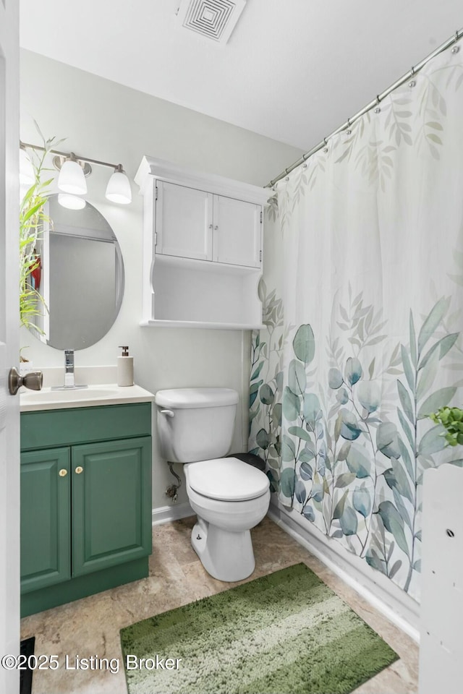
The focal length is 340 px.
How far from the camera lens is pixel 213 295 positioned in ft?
7.10

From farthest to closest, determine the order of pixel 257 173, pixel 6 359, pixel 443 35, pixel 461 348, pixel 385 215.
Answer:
1. pixel 257 173
2. pixel 443 35
3. pixel 385 215
4. pixel 461 348
5. pixel 6 359

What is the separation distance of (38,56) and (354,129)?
160 cm

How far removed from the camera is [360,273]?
4.66 feet

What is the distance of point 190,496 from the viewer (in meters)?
1.56

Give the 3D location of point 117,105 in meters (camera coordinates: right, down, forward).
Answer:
(-0.63, -1.34, 1.86)

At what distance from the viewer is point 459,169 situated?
3.53 ft

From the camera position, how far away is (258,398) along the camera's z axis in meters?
2.20

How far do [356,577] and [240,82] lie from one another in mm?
2574

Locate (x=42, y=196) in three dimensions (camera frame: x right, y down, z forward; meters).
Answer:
(-0.95, -0.76, 1.69)

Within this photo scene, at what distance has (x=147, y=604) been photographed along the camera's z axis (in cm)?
139

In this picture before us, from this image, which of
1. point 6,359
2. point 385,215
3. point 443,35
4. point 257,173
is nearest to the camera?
point 6,359

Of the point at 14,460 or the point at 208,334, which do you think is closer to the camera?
the point at 14,460

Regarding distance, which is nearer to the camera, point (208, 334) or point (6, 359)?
point (6, 359)

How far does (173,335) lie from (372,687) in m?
1.71

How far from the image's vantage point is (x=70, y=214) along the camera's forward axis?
1749mm

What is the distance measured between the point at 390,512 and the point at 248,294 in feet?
4.69

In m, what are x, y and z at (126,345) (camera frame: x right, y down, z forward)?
(-0.60, -0.01, 1.90)

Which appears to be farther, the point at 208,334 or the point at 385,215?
the point at 208,334

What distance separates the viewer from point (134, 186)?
190 cm

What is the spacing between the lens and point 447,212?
1107 mm

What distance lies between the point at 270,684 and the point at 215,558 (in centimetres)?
53

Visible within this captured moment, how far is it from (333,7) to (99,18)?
103cm
